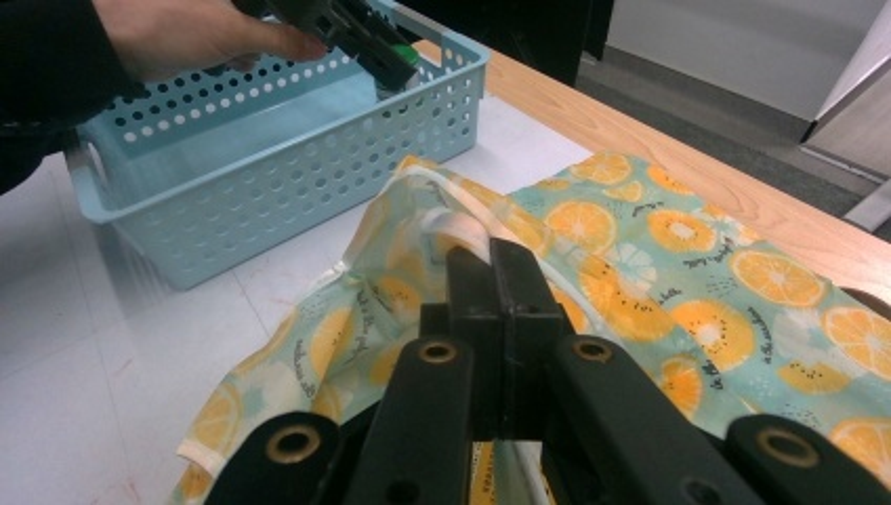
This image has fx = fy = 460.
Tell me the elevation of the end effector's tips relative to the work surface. 0.155m
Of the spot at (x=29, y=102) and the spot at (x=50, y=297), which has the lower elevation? the spot at (x=50, y=297)
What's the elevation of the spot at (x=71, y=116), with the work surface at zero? 0.102m
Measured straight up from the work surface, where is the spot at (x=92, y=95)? 0.110m
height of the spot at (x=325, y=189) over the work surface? 0.026m
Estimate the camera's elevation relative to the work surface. 0.246m
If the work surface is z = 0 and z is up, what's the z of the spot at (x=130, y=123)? 0.030m
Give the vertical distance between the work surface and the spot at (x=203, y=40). 0.125m
